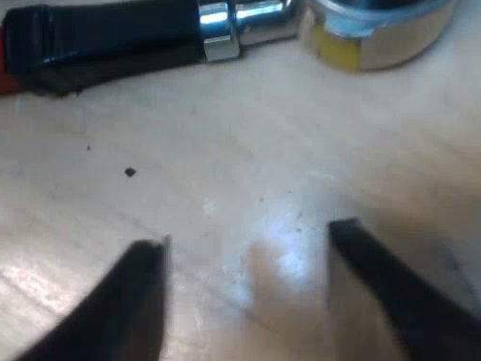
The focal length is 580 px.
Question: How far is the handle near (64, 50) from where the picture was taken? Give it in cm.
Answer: It's 19.6 cm away.

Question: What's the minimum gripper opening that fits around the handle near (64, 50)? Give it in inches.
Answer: Around 1.1 in across.

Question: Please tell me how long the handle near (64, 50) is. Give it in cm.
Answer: Around 6.7 cm, longest side.

